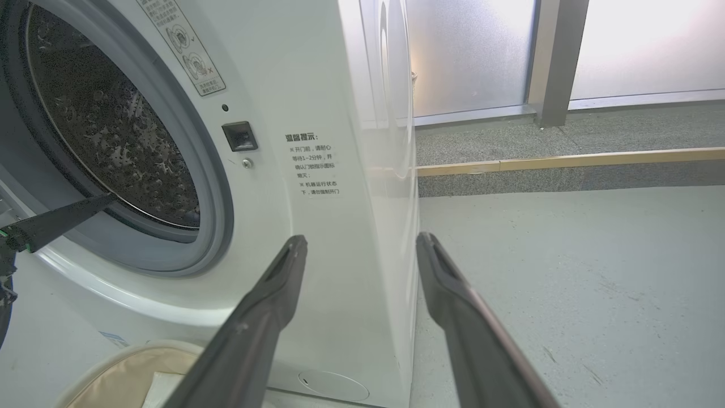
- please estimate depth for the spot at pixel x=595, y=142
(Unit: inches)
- 32.2 in
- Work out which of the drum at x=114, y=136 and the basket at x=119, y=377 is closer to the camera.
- The basket
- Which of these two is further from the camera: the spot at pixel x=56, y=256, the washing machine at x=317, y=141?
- The spot at pixel x=56, y=256
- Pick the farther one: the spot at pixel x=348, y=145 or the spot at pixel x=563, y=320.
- The spot at pixel x=563, y=320
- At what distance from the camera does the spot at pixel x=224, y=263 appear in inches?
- 12.5 in
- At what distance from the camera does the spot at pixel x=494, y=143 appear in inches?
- 36.1 in
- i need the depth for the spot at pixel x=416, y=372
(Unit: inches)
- 19.4 in
